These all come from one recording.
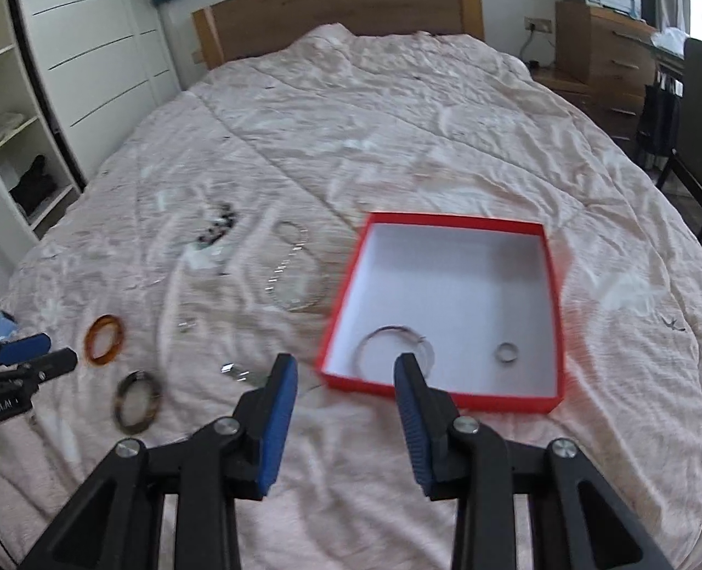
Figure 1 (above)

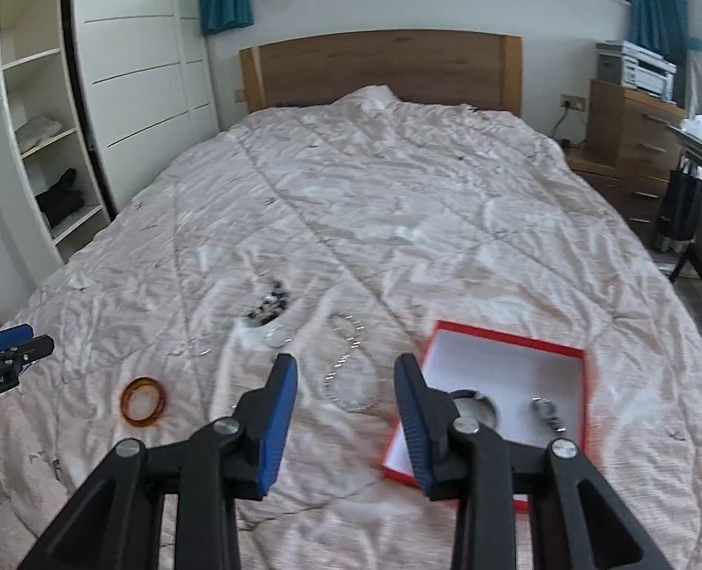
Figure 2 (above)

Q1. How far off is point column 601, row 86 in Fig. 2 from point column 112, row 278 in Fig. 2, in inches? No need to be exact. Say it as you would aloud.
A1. eighty-seven inches

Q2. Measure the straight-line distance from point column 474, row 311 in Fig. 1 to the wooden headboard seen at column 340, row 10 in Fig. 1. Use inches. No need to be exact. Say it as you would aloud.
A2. sixty-nine inches

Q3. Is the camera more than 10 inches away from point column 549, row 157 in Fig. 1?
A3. yes

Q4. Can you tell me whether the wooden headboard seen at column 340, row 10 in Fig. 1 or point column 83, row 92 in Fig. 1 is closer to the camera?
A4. point column 83, row 92 in Fig. 1

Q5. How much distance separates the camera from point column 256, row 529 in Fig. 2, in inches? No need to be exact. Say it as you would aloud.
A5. ten inches

